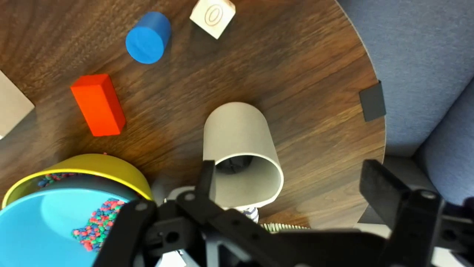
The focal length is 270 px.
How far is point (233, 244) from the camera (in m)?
0.083
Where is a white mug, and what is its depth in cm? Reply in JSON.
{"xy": [237, 129], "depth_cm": 27.3}
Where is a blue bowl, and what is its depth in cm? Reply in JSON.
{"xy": [36, 230], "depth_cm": 35.6}
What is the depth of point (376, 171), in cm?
14.2
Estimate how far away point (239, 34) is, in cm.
27.9
